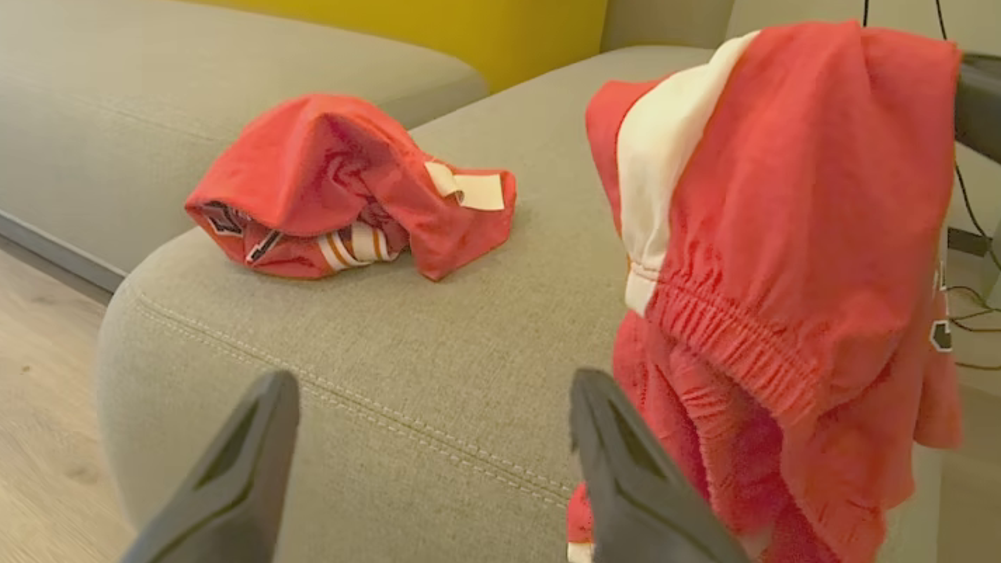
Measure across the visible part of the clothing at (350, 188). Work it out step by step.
Physical span ~ 10.5 cm
Opposite edges: (350, 97), (350, 267)
Span in the image = 267 - 97 = 170 px
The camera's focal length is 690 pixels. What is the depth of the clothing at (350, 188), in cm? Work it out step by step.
Depth = focal length * physical span / span in the image = 690 * 10.5 / 170 = 42.6 cm
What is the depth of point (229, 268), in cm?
47.5
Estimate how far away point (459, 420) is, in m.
0.367
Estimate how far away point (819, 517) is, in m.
0.202
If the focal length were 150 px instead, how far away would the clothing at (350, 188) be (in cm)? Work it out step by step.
Depth = focal length * physical span / span in the image = 150 * 10.5 / 170 = 9.3 cm
